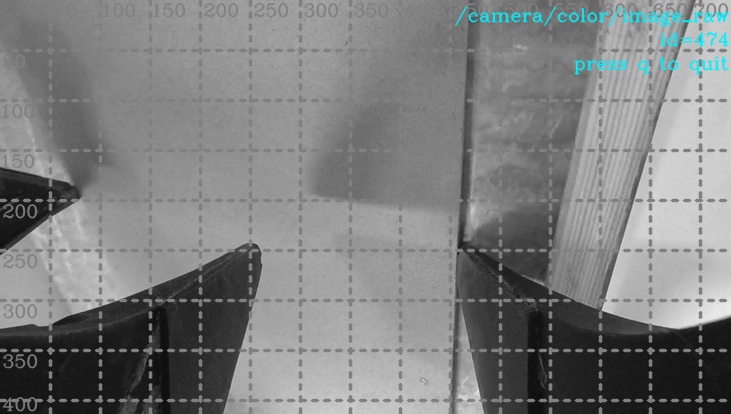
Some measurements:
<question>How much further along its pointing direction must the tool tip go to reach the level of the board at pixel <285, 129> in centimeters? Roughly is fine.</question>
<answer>I'd say 5 cm.</answer>
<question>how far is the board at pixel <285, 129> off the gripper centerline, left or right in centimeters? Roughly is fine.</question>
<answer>Probably 3 cm to the left.</answer>
